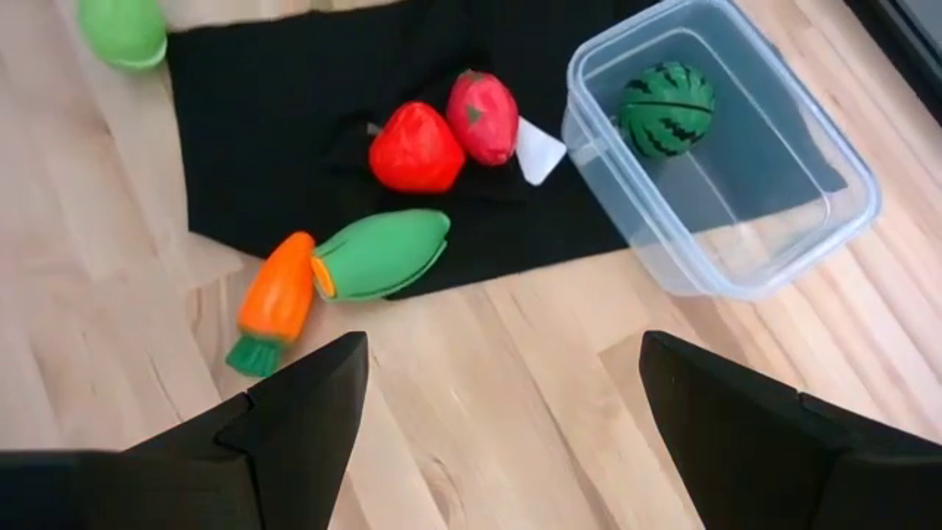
(1) If the camera swivels sideways, in which direction, left or right, is the dark-green striped ball lost before it is ever centred?
Solution: left
(2) To move the dark-green striped ball toward the frame edge it is already nearest, should the wrist yaw left or right?
Solution: left
(3) Would the dark-green striped ball have a bigger row number than the orange carrot in an image array where row 0 is the top?
Solution: no
(4) If the gripper and the orange carrot were listed in the camera's left-to-right order, would the orange carrot come first?
Solution: yes
(5) If a banner gradually covered the image from the top down, which of the dark-green striped ball or the orange carrot would be hidden first?
Solution: the dark-green striped ball
